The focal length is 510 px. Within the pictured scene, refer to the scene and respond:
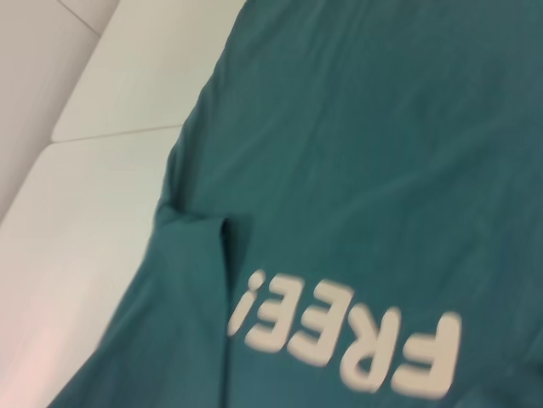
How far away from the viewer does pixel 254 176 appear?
456 mm

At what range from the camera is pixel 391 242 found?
0.340 m

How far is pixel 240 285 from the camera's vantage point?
40.5cm

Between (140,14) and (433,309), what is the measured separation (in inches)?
26.93

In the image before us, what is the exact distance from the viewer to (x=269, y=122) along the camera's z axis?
1.580ft

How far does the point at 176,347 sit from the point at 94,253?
0.200 meters

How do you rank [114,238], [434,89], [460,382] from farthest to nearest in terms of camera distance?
[114,238], [434,89], [460,382]

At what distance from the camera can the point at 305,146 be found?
43.5 centimetres

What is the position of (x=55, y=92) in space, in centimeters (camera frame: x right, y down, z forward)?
(-34.0, -17.6, 82.5)

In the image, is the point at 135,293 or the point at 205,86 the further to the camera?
the point at 205,86

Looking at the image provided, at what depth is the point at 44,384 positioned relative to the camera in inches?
20.06

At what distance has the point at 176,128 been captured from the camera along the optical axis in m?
0.585

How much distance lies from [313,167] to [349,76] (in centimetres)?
9.1

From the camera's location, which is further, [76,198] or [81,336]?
[76,198]

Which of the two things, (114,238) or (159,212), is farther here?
(114,238)

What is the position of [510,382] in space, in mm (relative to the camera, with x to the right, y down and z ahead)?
(119, 89, 259)

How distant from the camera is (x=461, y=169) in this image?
33.4 cm

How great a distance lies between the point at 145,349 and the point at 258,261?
4.87 inches

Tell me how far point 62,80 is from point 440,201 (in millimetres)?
694

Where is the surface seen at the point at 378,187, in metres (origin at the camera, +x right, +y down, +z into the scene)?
(0.076, -0.012, 0.368)

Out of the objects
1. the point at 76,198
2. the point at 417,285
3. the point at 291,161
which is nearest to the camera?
the point at 417,285

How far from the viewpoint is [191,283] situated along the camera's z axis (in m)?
0.436

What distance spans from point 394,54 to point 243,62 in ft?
0.618
